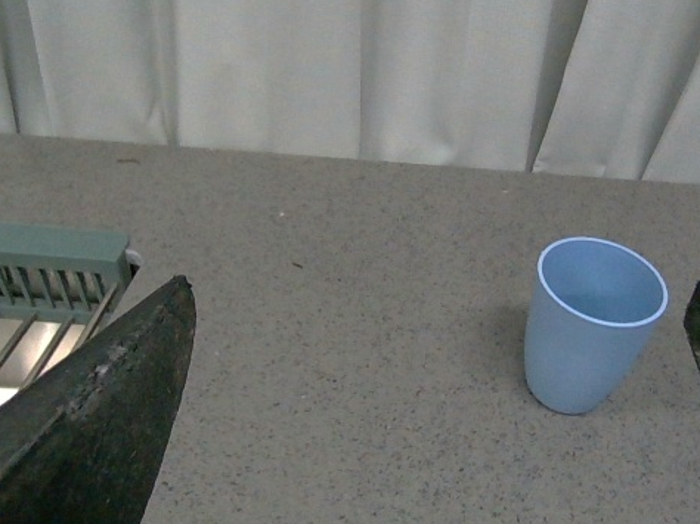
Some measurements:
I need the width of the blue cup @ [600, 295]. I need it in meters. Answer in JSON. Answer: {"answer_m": 0.070}
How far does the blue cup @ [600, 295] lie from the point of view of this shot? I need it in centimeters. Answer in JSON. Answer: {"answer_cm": 41.3}
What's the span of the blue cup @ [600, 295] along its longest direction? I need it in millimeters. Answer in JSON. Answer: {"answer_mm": 116}
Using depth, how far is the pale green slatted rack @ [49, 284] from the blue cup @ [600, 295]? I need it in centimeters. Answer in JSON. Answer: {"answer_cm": 44.1}
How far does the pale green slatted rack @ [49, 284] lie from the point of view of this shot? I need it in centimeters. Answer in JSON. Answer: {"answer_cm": 49.4}
